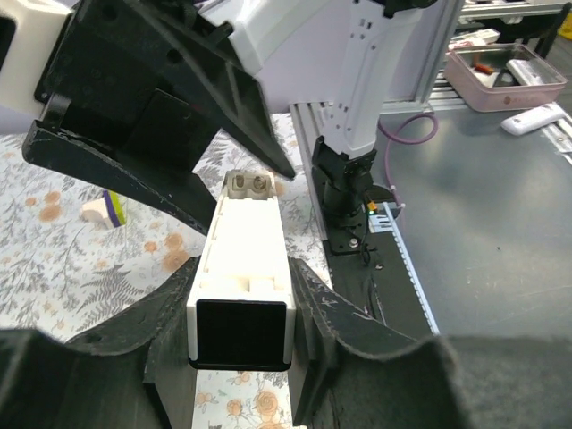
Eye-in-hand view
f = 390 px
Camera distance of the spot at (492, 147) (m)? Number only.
0.801
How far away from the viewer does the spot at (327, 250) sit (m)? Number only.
0.625
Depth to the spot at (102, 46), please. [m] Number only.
0.176
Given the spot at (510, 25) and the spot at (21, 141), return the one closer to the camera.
spot at (21, 141)
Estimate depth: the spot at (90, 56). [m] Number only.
0.177
